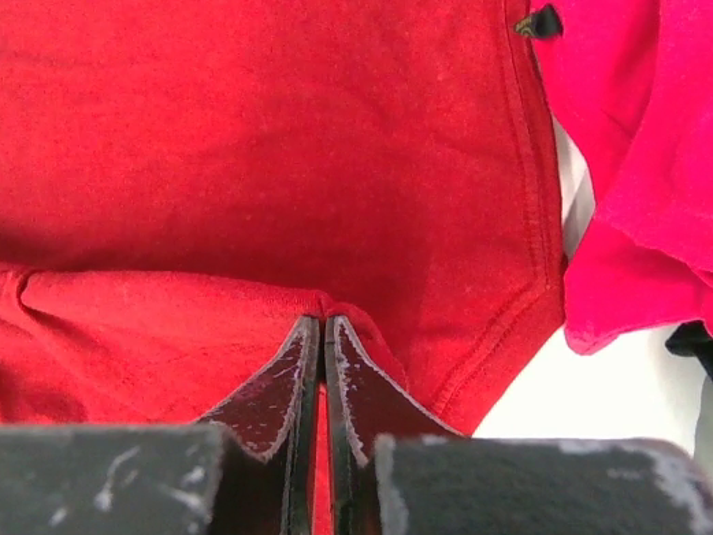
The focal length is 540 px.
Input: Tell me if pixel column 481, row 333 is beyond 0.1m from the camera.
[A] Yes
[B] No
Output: A
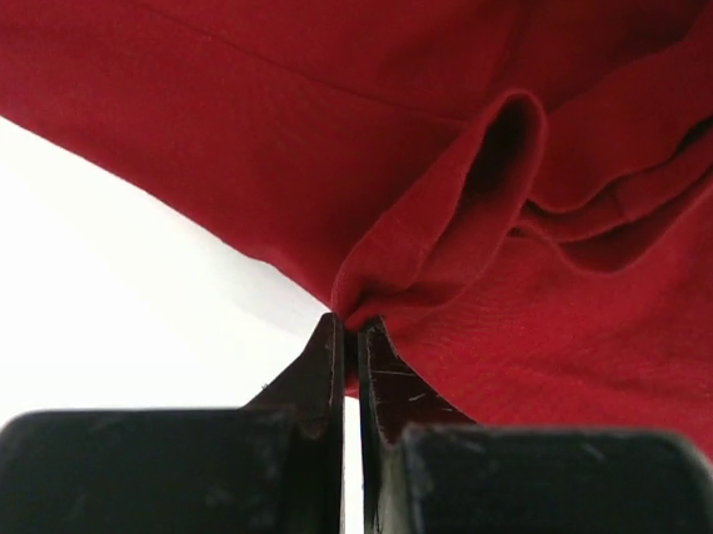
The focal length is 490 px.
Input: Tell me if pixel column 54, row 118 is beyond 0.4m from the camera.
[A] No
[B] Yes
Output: A
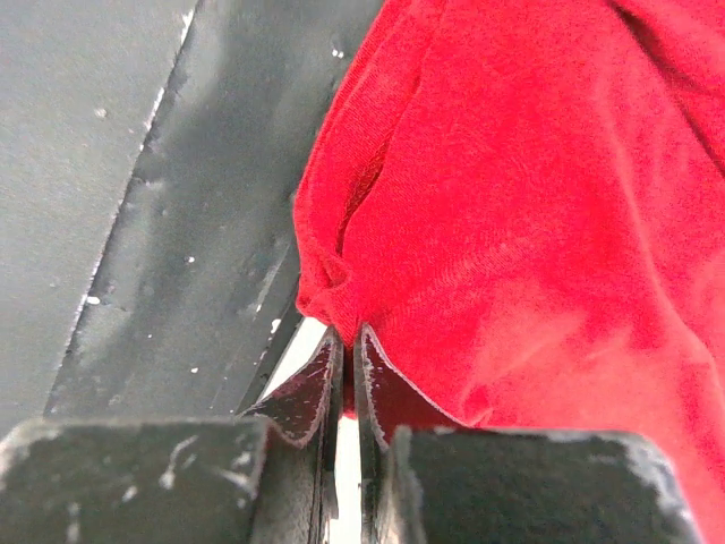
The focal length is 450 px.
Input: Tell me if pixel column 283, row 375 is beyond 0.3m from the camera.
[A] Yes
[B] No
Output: B
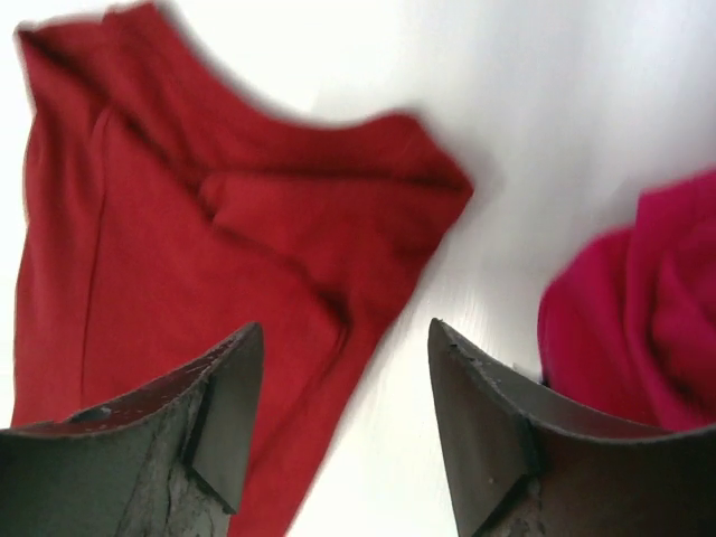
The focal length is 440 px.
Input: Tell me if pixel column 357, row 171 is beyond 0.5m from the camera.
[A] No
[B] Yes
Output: A
